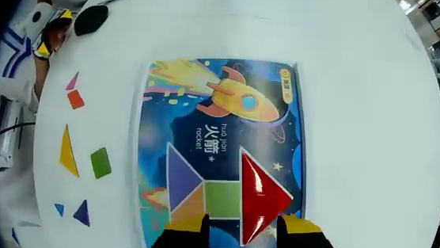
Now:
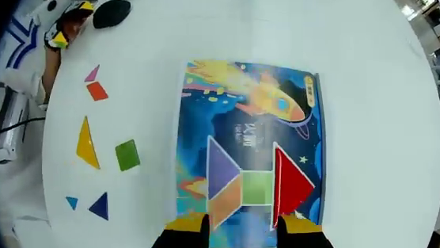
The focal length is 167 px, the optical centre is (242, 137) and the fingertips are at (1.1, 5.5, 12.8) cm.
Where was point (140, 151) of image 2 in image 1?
[111, 159]
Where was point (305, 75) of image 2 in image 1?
[281, 68]
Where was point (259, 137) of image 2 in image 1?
[223, 142]
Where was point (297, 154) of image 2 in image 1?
[270, 160]
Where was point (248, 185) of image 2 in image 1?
[211, 196]
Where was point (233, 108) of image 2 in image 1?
[194, 110]
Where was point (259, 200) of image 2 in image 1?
[225, 213]
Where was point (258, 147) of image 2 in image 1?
[221, 154]
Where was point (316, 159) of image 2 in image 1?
[294, 165]
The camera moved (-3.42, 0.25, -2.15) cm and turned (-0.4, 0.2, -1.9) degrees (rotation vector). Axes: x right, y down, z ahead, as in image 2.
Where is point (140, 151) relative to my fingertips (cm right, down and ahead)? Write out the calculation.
Match in image 1: (111, 159)
Lens distortion: too large to triangulate
Depth ~ 17.1 cm
Right of the camera ~ -12.0 cm
Down from the camera ~ 1.7 cm
Offset = (right, down, depth) - fingertips = (-12.0, 1.7, 17.1) - (1.1, 5.5, 12.8) = (-13.1, -3.8, 4.3) cm
If I closed now, would that point be between the fingertips? no
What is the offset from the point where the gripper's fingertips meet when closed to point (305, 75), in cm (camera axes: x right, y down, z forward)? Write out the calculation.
Match in image 1: (281, 68)
Lens distortion: too large to triangulate
Depth ~ 18.1 cm
Right of the camera ~ 7.7 cm
Down from the camera ~ -7.5 cm
Offset = (right, down, depth) - fingertips = (7.7, -7.5, 18.1) - (1.1, 5.5, 12.8) = (6.6, -13.0, 5.3) cm
If I closed now, would that point be between the fingertips? no
